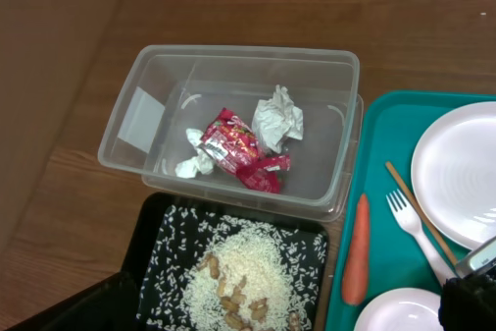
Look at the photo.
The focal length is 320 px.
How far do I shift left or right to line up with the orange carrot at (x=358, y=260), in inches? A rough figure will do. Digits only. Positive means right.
3
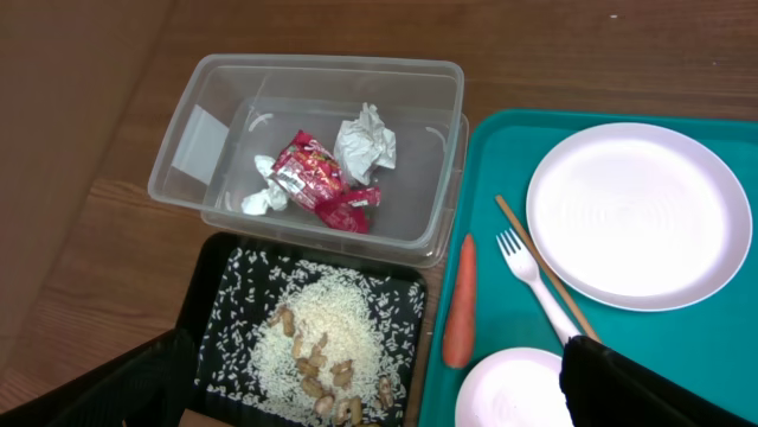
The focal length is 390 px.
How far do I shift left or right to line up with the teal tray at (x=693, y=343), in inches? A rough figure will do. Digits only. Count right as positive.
11
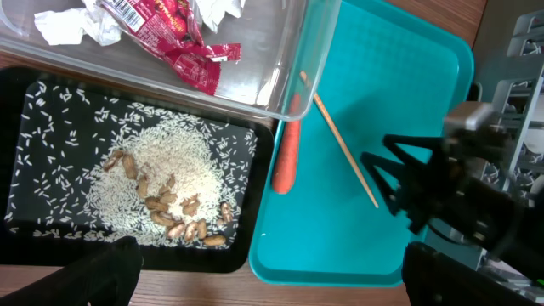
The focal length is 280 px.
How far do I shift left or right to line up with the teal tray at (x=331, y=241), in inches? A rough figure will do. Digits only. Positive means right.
4
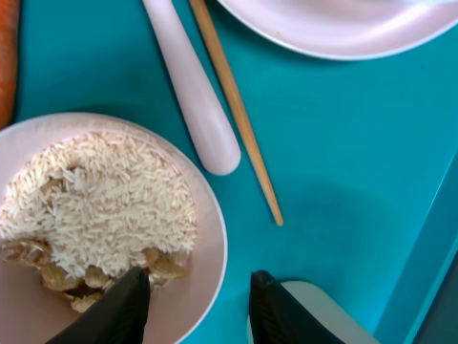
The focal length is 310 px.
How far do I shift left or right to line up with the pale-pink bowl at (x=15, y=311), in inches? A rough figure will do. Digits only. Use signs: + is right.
-3
